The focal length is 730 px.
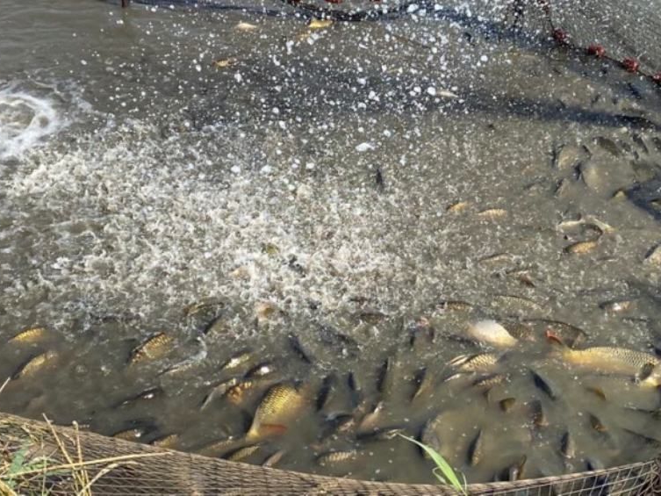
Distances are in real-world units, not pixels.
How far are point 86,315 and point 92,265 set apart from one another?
1.80 ft

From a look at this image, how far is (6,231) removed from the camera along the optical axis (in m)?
6.12

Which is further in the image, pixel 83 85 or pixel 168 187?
pixel 83 85

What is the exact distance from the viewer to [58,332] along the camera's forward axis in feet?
17.4

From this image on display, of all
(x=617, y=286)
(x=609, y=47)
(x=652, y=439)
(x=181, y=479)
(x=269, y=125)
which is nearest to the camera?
(x=181, y=479)

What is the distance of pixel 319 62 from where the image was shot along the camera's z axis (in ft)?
28.3

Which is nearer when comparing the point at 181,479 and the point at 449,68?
the point at 181,479

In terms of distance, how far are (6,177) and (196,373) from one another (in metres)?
3.01

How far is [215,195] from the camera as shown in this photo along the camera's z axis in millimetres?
6588

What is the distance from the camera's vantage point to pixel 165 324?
539cm

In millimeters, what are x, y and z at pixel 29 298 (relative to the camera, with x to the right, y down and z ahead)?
(-2298, 389, 5543)

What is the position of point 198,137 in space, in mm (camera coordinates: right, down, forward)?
(-1326, -1114, 7311)

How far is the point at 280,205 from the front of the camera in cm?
650

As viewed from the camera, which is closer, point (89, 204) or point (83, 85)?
point (89, 204)

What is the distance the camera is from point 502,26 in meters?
9.37

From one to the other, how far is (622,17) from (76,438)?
8.76 metres

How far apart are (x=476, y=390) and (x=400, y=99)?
405 cm

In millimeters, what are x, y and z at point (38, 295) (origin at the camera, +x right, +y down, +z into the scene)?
(-2244, 364, 5574)

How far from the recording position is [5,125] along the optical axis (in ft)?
24.1

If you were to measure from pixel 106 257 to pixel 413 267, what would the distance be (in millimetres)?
2498

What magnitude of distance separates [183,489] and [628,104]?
22.1ft

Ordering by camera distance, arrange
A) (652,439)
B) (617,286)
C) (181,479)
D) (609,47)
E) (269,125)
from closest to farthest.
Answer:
(181,479) < (652,439) < (617,286) < (269,125) < (609,47)

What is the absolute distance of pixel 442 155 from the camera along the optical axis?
23.8 ft
